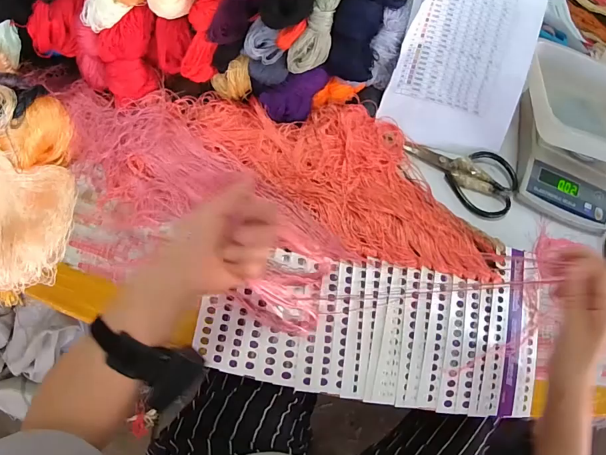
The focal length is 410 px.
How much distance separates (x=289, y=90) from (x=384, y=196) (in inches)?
7.69

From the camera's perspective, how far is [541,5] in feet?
1.49

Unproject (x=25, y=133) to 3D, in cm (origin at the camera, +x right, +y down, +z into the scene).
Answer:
(-41.3, -13.3, 49.6)

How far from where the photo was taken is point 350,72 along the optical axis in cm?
52.1

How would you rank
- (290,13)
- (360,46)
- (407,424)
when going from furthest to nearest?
1. (407,424)
2. (360,46)
3. (290,13)

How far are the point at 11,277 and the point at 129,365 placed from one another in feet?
0.98

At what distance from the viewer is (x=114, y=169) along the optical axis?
55.8 centimetres

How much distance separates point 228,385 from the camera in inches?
22.37

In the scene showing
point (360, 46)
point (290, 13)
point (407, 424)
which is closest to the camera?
point (290, 13)

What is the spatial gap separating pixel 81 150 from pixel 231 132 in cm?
24.9

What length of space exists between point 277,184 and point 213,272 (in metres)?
0.22

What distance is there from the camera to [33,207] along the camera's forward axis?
0.52 metres

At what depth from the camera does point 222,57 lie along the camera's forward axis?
50.7 centimetres

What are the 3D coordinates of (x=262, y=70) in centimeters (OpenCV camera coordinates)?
(-5.4, -20.6, 51.2)

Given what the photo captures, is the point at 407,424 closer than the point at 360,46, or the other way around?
the point at 360,46

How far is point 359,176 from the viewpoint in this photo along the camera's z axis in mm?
566

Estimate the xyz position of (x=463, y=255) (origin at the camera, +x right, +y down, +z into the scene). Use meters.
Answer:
(0.218, 0.040, 0.531)

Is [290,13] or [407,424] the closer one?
[290,13]

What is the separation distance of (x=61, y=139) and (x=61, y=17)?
18.8 cm

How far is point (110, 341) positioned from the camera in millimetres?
325

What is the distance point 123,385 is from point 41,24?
0.51 m

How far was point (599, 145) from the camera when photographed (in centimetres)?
55.0
